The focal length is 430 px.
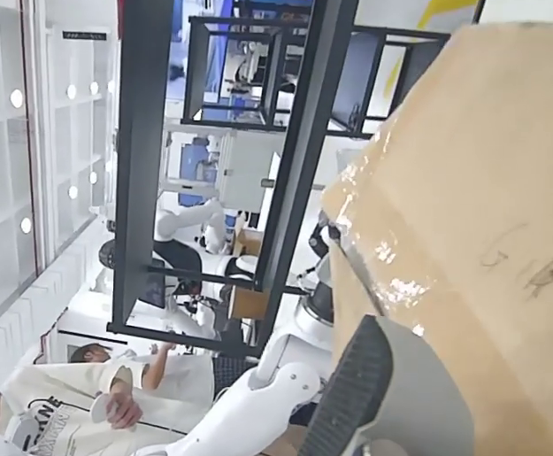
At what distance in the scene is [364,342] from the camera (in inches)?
3.90

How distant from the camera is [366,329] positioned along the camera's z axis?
0.101m

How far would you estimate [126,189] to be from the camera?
32.21 inches

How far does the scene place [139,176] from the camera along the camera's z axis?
88.5 cm

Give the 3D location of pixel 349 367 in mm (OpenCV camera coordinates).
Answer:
(16, 32, 98)

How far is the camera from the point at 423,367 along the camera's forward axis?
89 mm

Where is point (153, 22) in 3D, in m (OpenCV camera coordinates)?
(-0.235, -0.393, 0.865)

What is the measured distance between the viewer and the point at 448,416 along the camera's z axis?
0.083 metres

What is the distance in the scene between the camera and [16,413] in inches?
36.13

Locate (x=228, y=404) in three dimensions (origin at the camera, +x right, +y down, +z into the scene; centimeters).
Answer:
(-6.0, 24.4, 56.1)

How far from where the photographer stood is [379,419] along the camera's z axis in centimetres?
7.9

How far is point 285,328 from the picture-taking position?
21.61 inches
